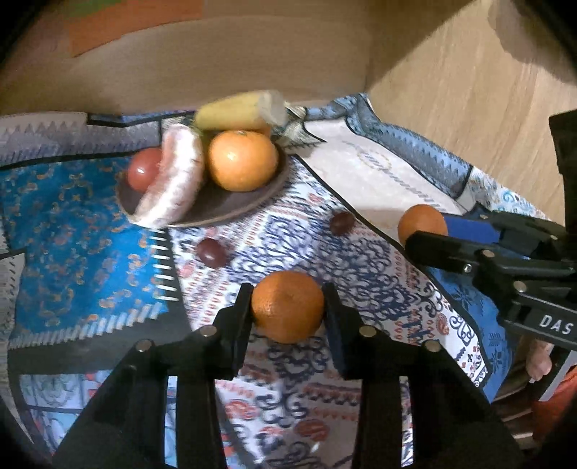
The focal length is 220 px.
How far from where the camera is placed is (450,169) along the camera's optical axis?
0.894 feet

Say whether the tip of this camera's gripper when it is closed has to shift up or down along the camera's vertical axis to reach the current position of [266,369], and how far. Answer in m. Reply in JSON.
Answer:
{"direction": "down", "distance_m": 0.044}

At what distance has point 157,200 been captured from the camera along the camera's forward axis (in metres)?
0.144

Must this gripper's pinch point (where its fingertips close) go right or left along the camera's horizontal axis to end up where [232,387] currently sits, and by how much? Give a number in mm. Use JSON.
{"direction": "left", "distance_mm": 31}

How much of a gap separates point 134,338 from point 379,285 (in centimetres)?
17.8

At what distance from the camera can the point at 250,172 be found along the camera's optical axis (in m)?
0.183

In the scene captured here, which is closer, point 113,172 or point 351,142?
point 113,172

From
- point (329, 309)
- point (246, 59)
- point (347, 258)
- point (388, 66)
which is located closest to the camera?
point (329, 309)

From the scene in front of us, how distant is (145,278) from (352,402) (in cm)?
16.7

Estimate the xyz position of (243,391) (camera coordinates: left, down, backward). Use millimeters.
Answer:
(25, 88, -99)

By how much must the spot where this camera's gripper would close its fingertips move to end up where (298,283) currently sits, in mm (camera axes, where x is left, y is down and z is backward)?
(-5, -11, 28)

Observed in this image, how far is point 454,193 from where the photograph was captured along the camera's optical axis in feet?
0.878

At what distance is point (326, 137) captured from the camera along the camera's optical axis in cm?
34.6

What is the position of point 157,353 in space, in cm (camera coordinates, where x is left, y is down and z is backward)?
(4.9, 4.5, -6.3)

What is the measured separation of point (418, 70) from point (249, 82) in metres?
0.284

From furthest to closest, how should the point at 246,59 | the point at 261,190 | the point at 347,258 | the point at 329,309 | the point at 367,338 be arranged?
the point at 246,59 → the point at 261,190 → the point at 347,258 → the point at 329,309 → the point at 367,338

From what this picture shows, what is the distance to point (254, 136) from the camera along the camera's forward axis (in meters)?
0.186

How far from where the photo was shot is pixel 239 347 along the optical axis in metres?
0.074

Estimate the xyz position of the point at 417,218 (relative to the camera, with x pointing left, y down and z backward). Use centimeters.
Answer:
(-7.5, -0.8, -11.5)

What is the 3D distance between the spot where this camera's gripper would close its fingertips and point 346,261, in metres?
0.061

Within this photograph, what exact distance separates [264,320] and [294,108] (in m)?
0.336

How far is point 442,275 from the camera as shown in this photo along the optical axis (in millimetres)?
148

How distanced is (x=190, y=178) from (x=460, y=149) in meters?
0.360

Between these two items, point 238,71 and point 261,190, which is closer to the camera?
point 261,190

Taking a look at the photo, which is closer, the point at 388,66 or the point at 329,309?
the point at 329,309

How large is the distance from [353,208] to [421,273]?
0.096 metres

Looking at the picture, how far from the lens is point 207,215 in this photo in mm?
177
